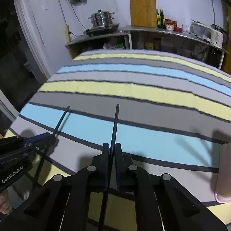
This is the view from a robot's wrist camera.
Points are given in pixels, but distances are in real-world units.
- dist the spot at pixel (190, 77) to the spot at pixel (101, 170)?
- 11.7 inches.
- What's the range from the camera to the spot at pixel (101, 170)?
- 3.0 inches.
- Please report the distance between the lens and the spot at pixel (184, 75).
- 9.4 inches.
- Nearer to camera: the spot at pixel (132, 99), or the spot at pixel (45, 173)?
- The spot at pixel (45, 173).
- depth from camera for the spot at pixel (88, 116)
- 7.6 inches.
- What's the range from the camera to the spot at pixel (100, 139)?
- 6.3 inches.
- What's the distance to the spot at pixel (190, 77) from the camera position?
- 9.0 inches.
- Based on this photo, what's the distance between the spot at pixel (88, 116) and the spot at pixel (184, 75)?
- 10.4 inches.
